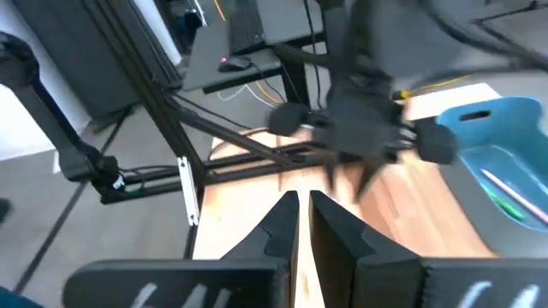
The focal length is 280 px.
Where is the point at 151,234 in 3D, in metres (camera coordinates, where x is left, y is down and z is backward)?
(0.796, 0.501, -1.723)

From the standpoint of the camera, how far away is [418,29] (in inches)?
7.12

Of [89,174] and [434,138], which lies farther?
[89,174]

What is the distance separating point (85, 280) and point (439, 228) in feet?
1.880

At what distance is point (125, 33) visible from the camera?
449mm

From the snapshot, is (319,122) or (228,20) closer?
(319,122)

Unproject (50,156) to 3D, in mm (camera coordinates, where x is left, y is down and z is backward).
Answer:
(2218, 14, -2663)

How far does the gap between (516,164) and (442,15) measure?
53.9 cm

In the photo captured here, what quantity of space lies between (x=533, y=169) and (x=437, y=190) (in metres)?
0.181

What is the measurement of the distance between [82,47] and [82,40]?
0.059m

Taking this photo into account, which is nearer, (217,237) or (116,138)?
(217,237)

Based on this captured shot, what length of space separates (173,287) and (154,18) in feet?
11.614

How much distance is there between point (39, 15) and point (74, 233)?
5.818 feet

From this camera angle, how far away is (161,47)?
9.674 ft

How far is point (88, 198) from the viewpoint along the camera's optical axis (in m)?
2.101

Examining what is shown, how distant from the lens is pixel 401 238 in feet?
1.645

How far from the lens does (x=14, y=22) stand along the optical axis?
2.181m

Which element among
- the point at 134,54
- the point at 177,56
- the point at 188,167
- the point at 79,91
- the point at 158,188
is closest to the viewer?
the point at 134,54

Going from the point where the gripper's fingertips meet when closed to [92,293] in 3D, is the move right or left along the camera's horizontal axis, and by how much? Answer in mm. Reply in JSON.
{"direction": "left", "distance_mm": 35}

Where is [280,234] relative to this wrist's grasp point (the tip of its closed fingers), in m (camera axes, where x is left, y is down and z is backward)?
(0.010, 0.001, 0.040)

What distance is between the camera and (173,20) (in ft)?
10.379

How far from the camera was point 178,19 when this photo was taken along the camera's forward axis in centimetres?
318.0

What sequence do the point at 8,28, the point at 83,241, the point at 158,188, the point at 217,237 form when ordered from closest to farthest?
the point at 217,237 → the point at 158,188 → the point at 83,241 → the point at 8,28

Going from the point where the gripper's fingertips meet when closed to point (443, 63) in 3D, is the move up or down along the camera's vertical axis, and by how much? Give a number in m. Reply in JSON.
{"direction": "up", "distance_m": 0.081}

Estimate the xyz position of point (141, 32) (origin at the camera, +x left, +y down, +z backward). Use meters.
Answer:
(1.369, -1.226, -2.752)

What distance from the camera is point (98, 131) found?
2798 millimetres

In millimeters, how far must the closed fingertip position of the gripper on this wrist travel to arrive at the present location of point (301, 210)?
492
